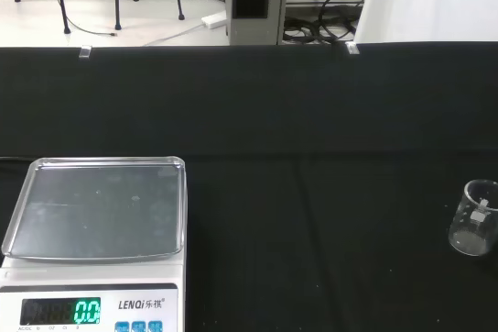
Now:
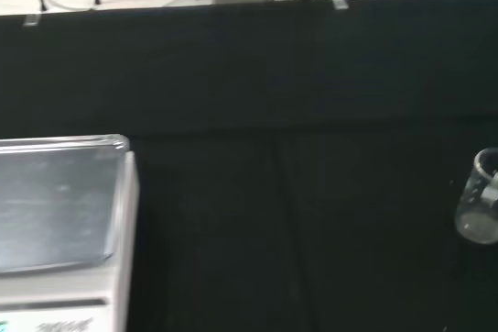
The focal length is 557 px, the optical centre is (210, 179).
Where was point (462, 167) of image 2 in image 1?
[455, 194]
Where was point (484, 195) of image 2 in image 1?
[472, 217]
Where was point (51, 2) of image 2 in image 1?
[73, 25]
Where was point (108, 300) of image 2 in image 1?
[178, 284]
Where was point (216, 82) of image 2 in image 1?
[248, 113]
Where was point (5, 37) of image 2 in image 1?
[65, 67]
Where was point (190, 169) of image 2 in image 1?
[229, 186]
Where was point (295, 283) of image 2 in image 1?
[318, 281]
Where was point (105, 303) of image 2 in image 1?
[176, 286]
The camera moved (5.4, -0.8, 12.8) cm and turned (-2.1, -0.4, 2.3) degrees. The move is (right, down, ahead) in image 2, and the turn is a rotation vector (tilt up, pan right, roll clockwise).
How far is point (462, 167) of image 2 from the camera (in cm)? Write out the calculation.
Match in image 1: (455, 194)
Lens distortion: small
With the camera's turn undone = (455, 194) rotated by (2.1, 0.4, -2.3) degrees = (460, 164)
Parallax in y = 164 - 167 = -3 px, too small to triangulate
Depth by eye ≈ 62.8 cm
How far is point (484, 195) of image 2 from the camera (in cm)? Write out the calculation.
Match in image 1: (472, 217)
Lens distortion: small
With the camera's turn undone = (472, 217) rotated by (2.1, 0.4, -2.3) degrees = (477, 186)
Parallax in y = 186 - 195 = -9 px, too small to triangulate
Depth by eye ≈ 52.1 cm
